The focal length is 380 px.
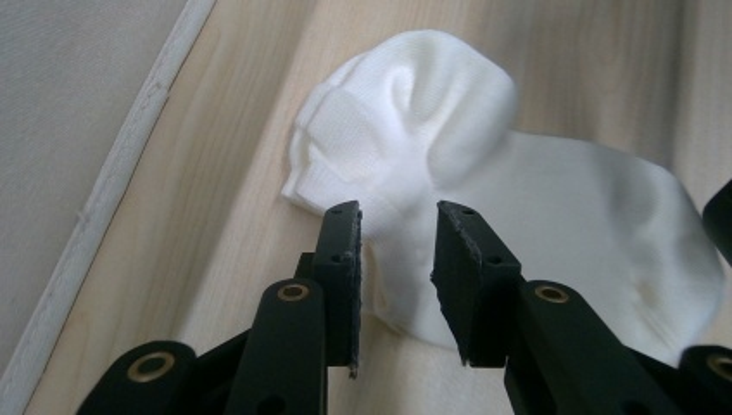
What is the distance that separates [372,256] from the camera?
0.399 feet

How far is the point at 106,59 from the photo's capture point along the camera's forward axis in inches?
4.40

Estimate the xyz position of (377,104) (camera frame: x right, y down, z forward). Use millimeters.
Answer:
(4, -36, 131)

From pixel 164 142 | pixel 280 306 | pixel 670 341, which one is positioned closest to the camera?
pixel 280 306

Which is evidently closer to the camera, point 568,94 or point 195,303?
point 195,303

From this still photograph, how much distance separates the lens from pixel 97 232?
0.408 ft

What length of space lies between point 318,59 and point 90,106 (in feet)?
0.26

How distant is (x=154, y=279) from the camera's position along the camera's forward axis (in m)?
0.13

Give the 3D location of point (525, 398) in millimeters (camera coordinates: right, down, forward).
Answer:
(28, 34, 66)

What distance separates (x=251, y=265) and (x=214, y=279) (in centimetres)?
1.3

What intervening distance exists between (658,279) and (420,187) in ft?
0.31

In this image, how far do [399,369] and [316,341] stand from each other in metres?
0.08

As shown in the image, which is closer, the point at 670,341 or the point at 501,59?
the point at 670,341

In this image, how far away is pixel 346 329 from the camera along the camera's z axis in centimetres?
7.7

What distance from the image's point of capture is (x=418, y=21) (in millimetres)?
159

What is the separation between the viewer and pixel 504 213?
0.14 m

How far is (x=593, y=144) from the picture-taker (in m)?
0.15

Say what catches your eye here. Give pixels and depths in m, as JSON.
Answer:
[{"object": "cloth", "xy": [415, 130], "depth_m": 0.134}]
